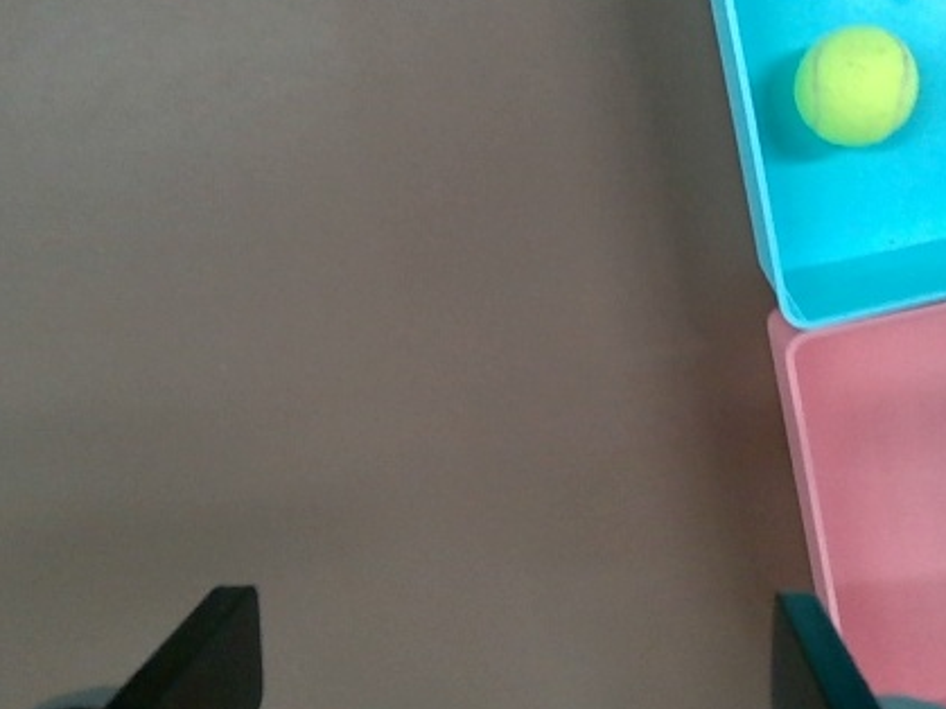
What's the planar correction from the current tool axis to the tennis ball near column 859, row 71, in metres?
It's 0.16 m right and 0.14 m up in the gripper's frame.
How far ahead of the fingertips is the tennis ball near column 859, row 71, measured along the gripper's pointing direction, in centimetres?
32 cm or so.
